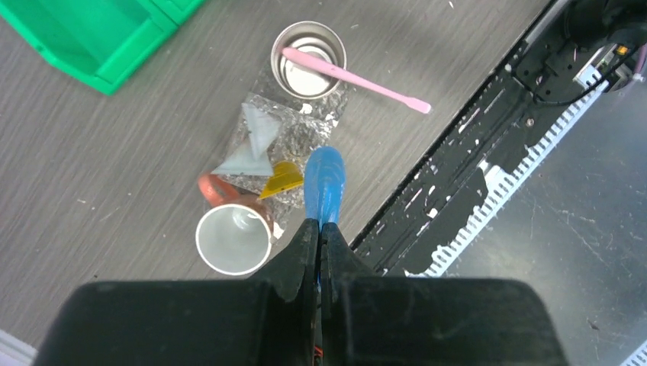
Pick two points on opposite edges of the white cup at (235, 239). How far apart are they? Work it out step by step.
Real span ≈ 7.9 cm
Endpoints: (195, 239), (269, 239)
Apparent span = 269 − 195 = 74 px
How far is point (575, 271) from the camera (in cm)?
48.9
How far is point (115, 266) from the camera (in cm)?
46.8
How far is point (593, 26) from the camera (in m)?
0.371
